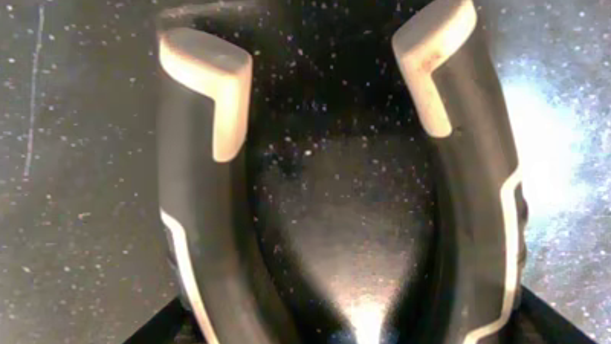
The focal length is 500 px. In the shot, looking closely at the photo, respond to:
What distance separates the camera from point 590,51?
0.074m

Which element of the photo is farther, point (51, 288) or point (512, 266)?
point (51, 288)

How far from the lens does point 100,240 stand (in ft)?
0.304

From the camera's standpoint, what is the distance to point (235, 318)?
83 millimetres

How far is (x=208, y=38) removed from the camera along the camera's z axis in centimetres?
7.3

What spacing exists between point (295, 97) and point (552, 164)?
4.6cm

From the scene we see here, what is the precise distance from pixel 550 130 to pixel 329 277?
0.155 feet

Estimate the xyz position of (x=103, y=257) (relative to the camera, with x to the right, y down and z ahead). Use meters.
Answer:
(-0.037, 0.015, 0.094)

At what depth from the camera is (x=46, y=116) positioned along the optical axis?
8.3 centimetres

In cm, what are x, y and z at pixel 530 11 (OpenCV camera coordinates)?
(3.5, -2.5, 7.2)

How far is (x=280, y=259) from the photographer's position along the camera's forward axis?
0.092 metres

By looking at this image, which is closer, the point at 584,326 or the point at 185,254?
the point at 185,254

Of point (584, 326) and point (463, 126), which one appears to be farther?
point (584, 326)

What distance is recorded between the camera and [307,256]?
0.092 meters

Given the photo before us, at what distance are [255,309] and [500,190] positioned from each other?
0.137 feet

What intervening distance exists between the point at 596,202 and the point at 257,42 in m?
0.066

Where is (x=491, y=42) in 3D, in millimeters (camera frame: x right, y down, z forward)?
(29, -20, 75)

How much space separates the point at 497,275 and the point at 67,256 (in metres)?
0.075

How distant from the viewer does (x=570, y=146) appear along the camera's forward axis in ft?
0.267

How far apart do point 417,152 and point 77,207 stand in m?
0.060

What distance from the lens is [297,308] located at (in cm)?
9.7
